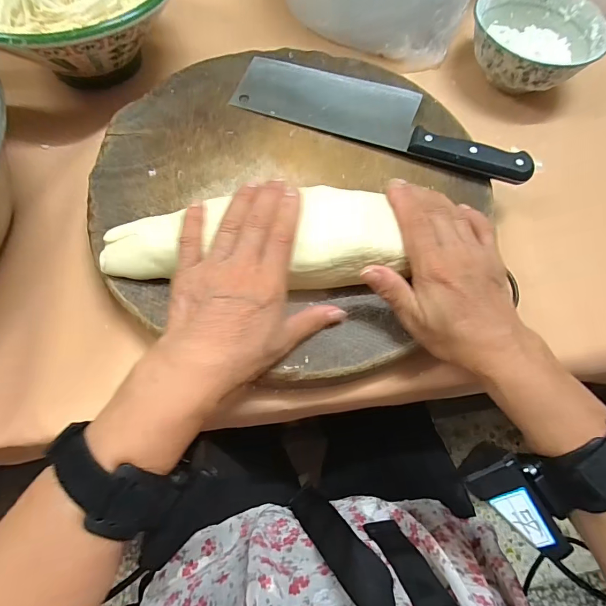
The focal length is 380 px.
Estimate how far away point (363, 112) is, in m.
0.36
